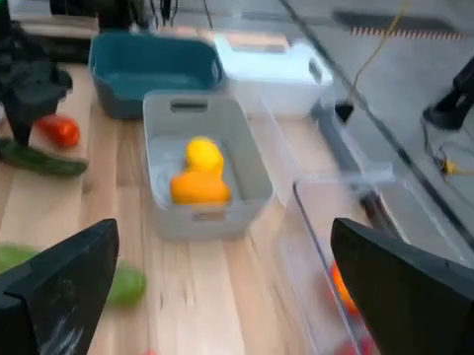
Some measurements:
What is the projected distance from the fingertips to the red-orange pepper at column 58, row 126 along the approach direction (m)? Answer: 0.352
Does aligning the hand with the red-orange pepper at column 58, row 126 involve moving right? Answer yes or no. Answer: no
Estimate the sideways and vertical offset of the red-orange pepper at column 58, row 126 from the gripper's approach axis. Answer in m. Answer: left by 0.202, down by 0.035
